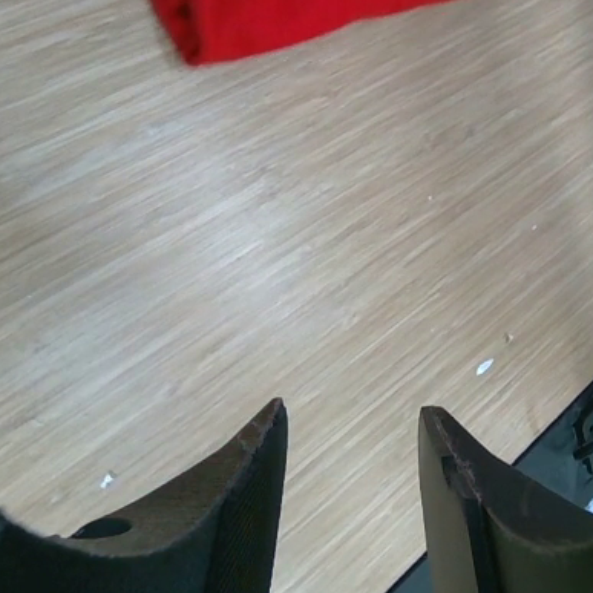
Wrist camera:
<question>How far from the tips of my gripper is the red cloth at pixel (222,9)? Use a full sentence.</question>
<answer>Measured at the fingertips, my distance to the red cloth at pixel (222,9) is 198 millimetres.</answer>
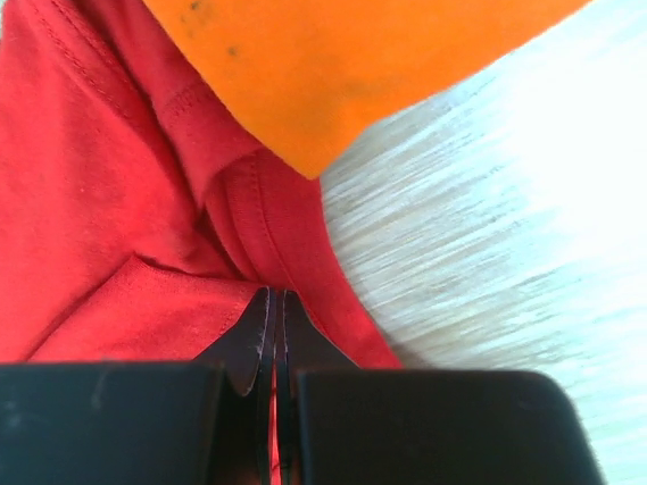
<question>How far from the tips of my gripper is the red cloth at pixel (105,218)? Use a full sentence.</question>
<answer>Measured at the fingertips, my distance to the red cloth at pixel (105,218) is 62 millimetres.</answer>
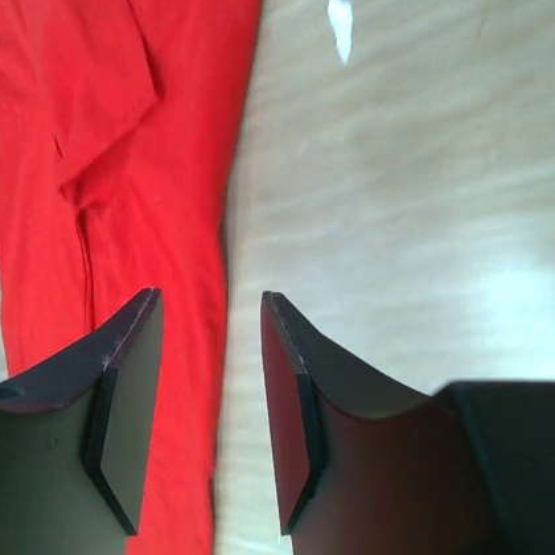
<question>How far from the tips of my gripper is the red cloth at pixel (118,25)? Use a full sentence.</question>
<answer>Measured at the fingertips, my distance to the red cloth at pixel (118,25) is 215 millimetres.</answer>
